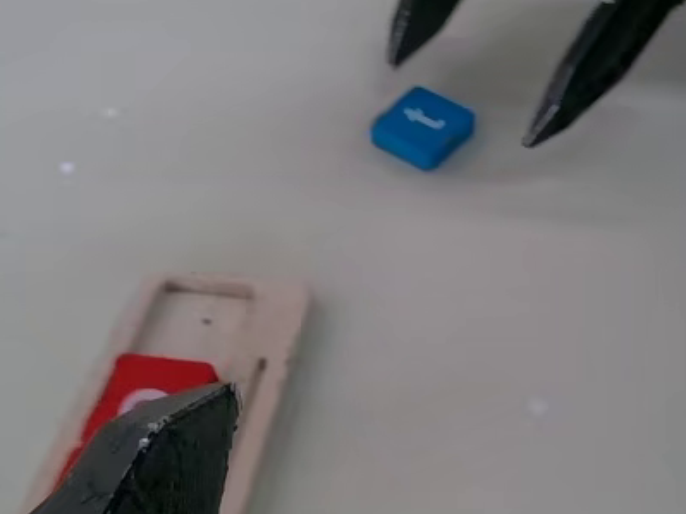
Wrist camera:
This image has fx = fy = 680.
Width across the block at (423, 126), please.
31 mm or so.

